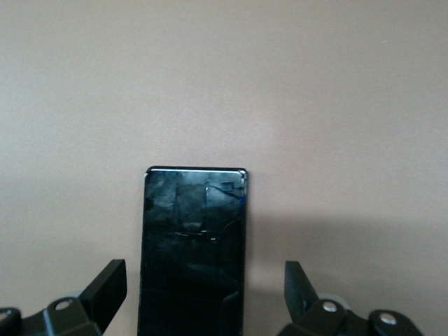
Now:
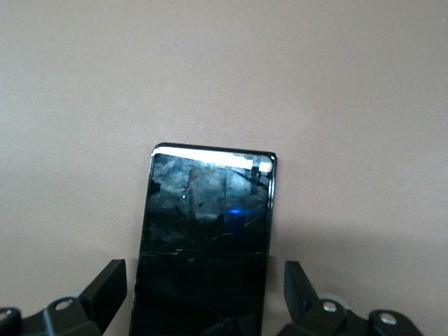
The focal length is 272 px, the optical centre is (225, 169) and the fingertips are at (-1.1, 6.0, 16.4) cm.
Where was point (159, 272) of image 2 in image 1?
[158, 272]
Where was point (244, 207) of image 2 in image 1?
[222, 215]
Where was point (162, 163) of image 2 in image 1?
[153, 183]
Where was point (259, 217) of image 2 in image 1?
[235, 222]
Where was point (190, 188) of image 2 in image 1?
[178, 202]
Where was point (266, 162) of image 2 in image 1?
[237, 177]
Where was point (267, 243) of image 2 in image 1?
[243, 241]
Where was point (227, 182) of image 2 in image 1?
[207, 195]
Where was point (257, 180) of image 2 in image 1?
[231, 192]
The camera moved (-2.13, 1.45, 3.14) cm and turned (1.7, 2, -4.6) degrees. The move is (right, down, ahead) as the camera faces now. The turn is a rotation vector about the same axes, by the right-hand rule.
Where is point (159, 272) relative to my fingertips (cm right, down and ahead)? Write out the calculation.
Match in image 1: (158, 272)
Lens distortion: small
Without the rotation = (158, 272) rotated by (-1.7, -2, 4.6) degrees = (138, 276)
Disparity in x = 138 - 159 = -21 px
Pixels from centre = 138 - 225 = -87 px
Depth = (focal length × move right - pixels from centre × move ahead) / disparity = (272 × (-2.13) - (-87) × 3.14) / (-21) = (-579.36 - (-273.18)) / (-21) = -306.18 / (-21) = 14.6 cm
Right of the camera = (x - centre x) × depth / focal length = (159 - 225) × 14.6 / 272 = -3.5 cm
Down from the camera = (y - centre y) × depth / focal length = (272 - 169) × 14.6 / 272 = 5.5 cm
From the fingertips = (right, down, depth) - fingertips = (-3.5, 5.5, 14.6) - (-1.1, 6.0, 16.4) = (-2.4, -0.5, -1.8) cm
Would closing now pinch that exact spot? maybe
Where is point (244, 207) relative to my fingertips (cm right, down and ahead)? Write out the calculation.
Match in image 1: (222, 215)
Lens distortion: small
Without the rotation = (222, 215) rotated by (-1.7, -2, 4.6) degrees = (208, 223)
Disparity in x = 208 - 244 = -36 px
Pixels from centre = 208 - 225 = -17 px
Depth = (focal length × move right - pixels from centre × move ahead) / disparity = (272 × (-2.13) - (-17) × 3.14) / (-36) = (-579.36 - (-53.38)) / (-36) = -525.98 / (-36) = 14.6 cm
Right of the camera = (x - centre x) × depth / focal length = (244 - 225) × 14.6 / 272 = 1.0 cm
Down from the camera = (y - centre y) × depth / focal length = (207 - 169) × 14.6 / 272 = 2.0 cm
From the fingertips = (right, down, depth) - fingertips = (1.0, 2.0, 14.6) - (-1.1, 6.0, 16.4) = (2.1, -4.0, -1.8) cm
Would closing now pinch that exact spot? no
